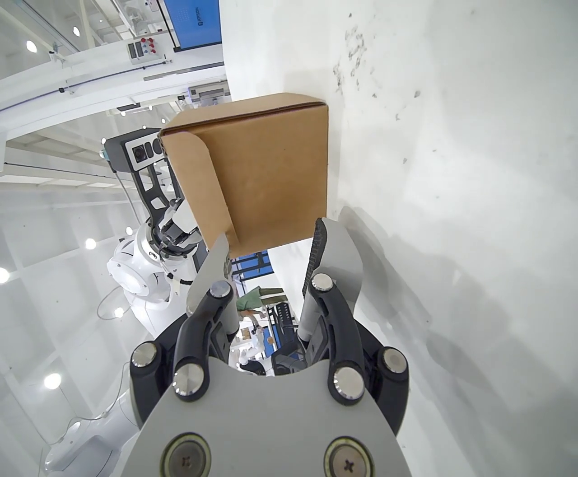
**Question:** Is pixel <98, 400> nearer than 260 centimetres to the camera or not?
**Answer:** no

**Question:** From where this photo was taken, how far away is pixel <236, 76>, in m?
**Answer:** 0.424

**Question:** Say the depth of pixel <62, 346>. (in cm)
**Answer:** 306.6

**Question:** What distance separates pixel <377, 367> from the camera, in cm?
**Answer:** 6.5

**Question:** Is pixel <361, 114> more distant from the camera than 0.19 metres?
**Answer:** no

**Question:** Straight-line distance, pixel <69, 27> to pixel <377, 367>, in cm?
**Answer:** 548.6

